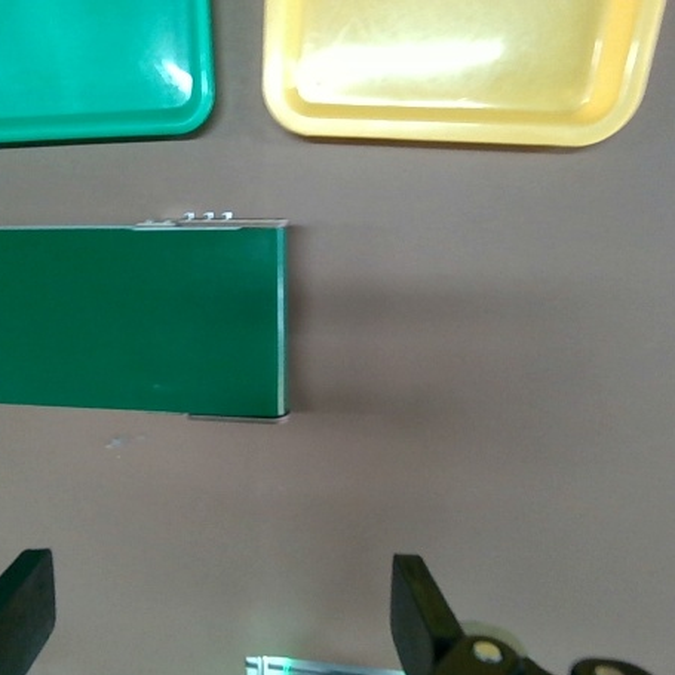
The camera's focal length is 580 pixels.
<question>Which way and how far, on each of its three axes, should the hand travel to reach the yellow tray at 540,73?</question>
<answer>Right by 21.5 cm; up by 23.9 cm; forward by 28.3 cm</answer>
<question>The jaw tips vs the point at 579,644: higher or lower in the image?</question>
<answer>Higher</answer>
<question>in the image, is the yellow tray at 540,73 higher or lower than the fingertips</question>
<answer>Higher</answer>
